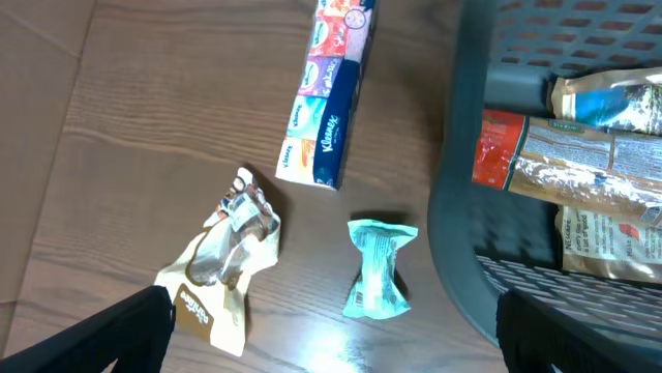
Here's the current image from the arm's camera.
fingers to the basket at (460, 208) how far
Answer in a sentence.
The basket at (460, 208) lies roughly 9 cm from the fingertips.

